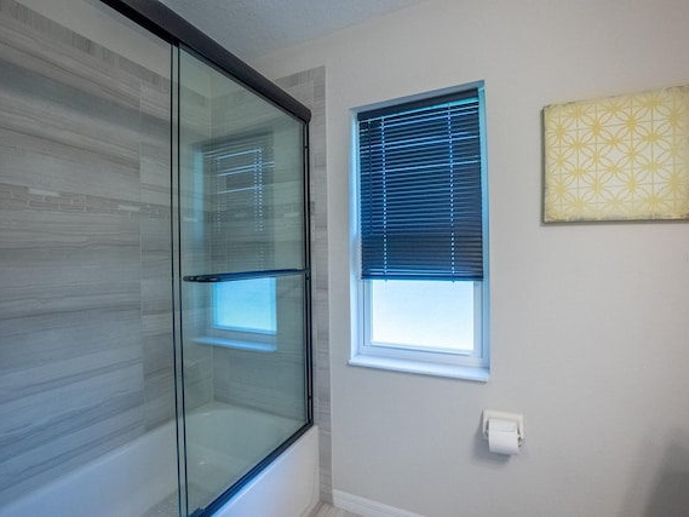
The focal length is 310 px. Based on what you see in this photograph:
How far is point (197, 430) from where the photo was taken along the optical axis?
1348mm

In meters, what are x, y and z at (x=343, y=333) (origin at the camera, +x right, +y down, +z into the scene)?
(-0.01, 0.41, 1.69)

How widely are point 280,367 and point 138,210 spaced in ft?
3.64

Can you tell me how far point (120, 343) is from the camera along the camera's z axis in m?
1.49

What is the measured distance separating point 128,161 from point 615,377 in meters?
2.33

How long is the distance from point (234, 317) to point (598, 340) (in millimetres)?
1614

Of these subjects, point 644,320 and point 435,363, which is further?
point 435,363

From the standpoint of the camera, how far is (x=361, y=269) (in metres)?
1.69

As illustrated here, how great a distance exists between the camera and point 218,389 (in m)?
1.60

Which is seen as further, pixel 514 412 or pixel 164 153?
pixel 164 153

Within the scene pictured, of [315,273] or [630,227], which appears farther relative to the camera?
[315,273]

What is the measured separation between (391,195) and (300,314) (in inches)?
32.4

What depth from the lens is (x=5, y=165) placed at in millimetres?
1128

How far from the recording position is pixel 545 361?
4.30ft

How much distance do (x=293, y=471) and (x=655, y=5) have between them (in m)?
2.44

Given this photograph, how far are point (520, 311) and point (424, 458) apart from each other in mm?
838

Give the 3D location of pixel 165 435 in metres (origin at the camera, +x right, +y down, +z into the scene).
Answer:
(-0.95, 0.94, 1.65)

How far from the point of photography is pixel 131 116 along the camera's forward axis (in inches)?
60.3

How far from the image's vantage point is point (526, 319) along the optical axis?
1337 millimetres

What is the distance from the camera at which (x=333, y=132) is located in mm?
1695

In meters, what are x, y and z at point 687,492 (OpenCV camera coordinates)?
(1.24, 0.85, 1.14)
